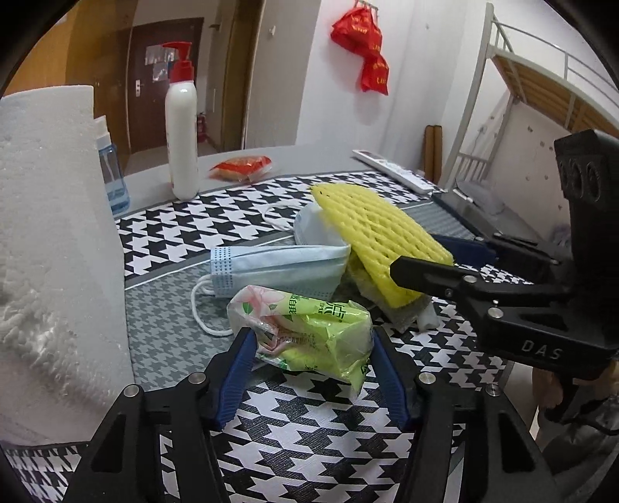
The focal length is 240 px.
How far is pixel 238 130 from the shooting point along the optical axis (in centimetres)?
226.0

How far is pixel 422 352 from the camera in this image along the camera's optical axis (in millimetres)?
156

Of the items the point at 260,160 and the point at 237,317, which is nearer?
the point at 237,317

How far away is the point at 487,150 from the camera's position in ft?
4.98

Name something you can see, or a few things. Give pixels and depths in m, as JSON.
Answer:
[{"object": "crinkly green-and-pink plastic packet", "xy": [306, 329], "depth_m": 0.106}]

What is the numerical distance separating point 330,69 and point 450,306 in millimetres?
1400

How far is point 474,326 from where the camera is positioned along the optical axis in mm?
82

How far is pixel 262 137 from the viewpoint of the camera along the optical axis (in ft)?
5.10

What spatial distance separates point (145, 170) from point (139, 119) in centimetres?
340.4

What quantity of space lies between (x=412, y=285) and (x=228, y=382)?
10.5 cm

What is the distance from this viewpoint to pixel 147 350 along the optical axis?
0.12 meters

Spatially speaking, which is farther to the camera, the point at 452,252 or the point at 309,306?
the point at 452,252

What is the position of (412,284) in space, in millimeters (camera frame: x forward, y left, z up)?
(126, -57, -9)

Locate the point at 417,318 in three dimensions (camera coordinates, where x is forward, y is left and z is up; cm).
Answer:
(16.9, -8.2, -3.8)

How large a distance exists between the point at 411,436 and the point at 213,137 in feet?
10.97

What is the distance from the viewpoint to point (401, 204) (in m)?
0.34

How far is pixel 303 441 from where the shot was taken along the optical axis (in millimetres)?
105

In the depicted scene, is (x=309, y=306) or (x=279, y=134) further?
(x=279, y=134)
